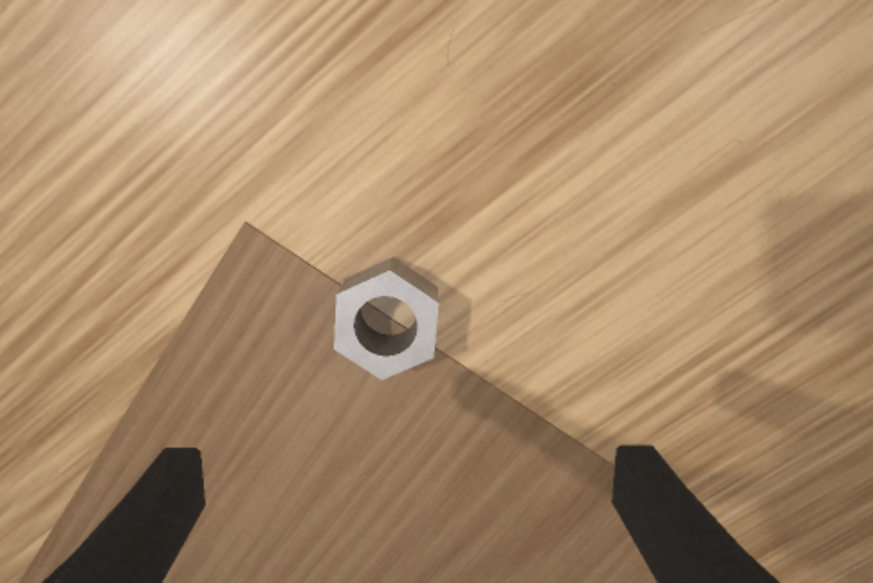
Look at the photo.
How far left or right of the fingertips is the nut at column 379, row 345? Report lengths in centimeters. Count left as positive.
+1.2

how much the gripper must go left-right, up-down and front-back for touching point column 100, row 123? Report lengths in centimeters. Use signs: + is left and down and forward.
(+12.2, -7.8, +10.8)

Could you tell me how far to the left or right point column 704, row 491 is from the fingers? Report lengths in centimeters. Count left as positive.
-13.3

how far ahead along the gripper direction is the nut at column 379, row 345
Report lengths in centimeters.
9.3

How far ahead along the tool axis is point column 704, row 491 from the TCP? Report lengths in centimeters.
10.3

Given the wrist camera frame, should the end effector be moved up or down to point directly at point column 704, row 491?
down

